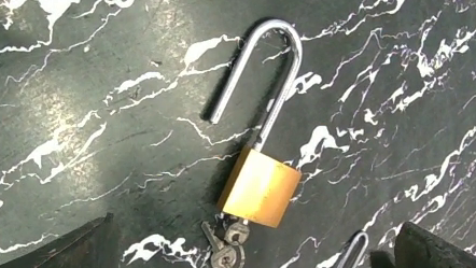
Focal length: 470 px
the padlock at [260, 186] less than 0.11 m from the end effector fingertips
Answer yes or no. No
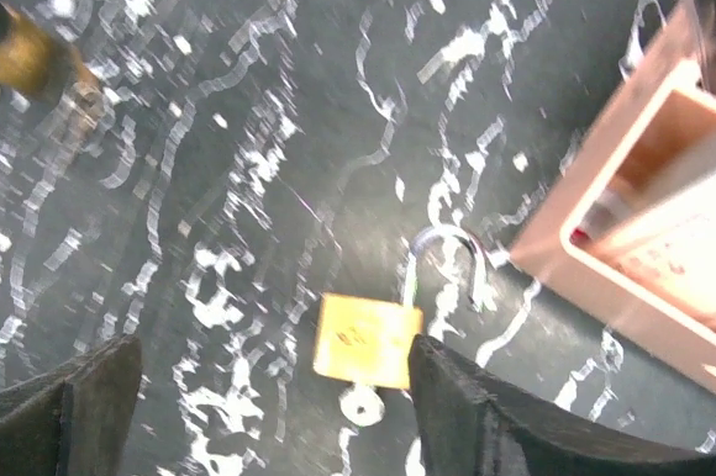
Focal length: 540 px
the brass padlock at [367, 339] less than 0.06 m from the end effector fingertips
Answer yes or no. No
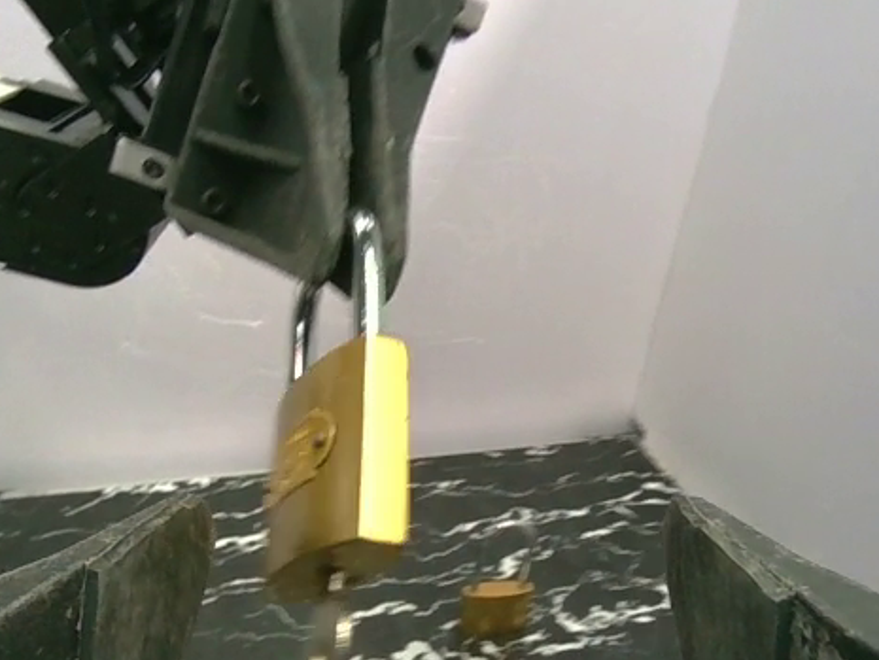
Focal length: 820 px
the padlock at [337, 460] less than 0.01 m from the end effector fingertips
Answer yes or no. No
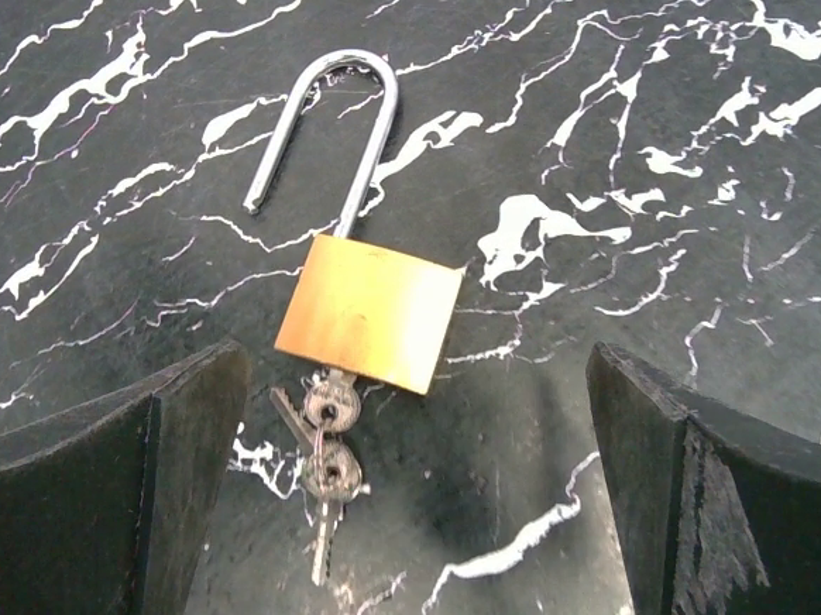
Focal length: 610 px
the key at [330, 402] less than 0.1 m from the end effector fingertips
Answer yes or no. Yes
